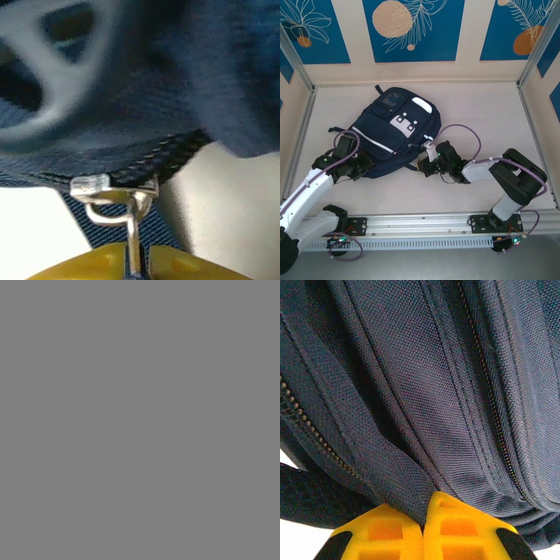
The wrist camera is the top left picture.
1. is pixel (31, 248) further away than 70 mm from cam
yes
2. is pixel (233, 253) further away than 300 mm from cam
no
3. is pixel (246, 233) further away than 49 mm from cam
yes
